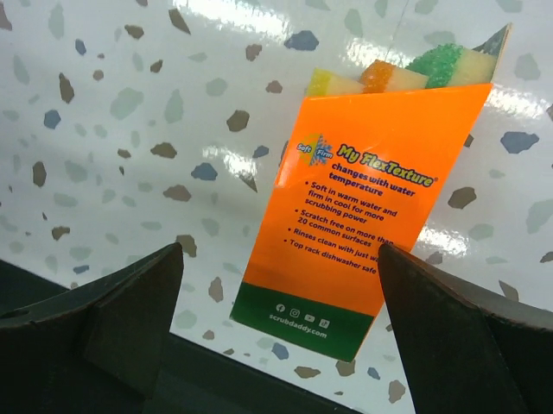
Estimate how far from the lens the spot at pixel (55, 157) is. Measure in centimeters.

~25.0 cm

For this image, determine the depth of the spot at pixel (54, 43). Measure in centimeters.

~22.6 cm

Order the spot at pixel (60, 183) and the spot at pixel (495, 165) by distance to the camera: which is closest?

the spot at pixel (495, 165)

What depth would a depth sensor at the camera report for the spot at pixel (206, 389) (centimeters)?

~27.7 cm

